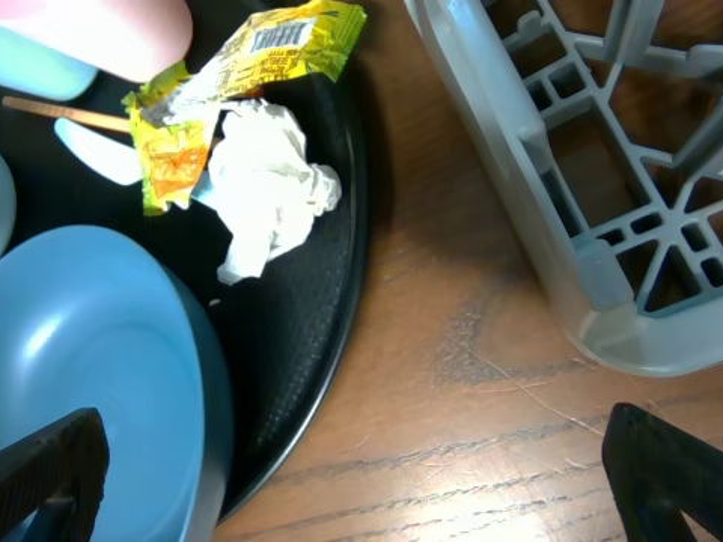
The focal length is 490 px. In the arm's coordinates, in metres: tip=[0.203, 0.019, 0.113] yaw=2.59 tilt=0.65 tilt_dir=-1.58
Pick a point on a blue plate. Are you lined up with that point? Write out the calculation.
Blue plate: at (77, 331)
Where the gripper would land if lowered vertically: (461, 381)
Offset right in the picture ≈ -0.215 m
Offset up in the picture ≈ 0.019 m
Picture right, in the arm's axes = (cos(yaw), sin(yaw)) = (cos(2.59), sin(2.59)) = (-0.852, 0.524)
Picture up, in the arm's axes = (-sin(yaw), cos(yaw)) = (-0.524, -0.852)
Move = offset right × picture right + offset up × picture up = -0.215 × (-0.852, 0.524) + 0.019 × (-0.524, -0.852) = (0.173, -0.129) m
Goal = tip + move = (0.203, 0.019) + (0.173, -0.129) = (0.376, -0.110) m
Distance to move = √(0.173² + (-0.129)²) = 0.216 m
Lined up (within 0.02 m)? 0.216 ≥ 0.02, so no
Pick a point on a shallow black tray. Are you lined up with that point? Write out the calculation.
Shallow black tray: at (280, 315)
Where the gripper would land if lowered vertically: (461, 381)
Offset right in the picture ≈ -0.086 m
Offset up in the picture ≈ 0.028 m
Picture right, in the arm's axes = (cos(yaw), sin(yaw)) = (cos(2.59), sin(2.59)) = (-0.852, 0.524)
Picture up, in the arm's axes = (-sin(yaw), cos(yaw)) = (-0.524, -0.852)
Move = offset right × picture right + offset up × picture up = -0.086 × (-0.852, 0.524) + 0.028 × (-0.524, -0.852) = (0.059, -0.069) m
Goal = tip + move = (0.203, 0.019) + (0.059, -0.069) = (0.262, -0.050) m
Distance to move = √(0.059² + (-0.069)²) = 0.091 m
Lined up (within 0.02 m)? 0.091 ≥ 0.02, so no
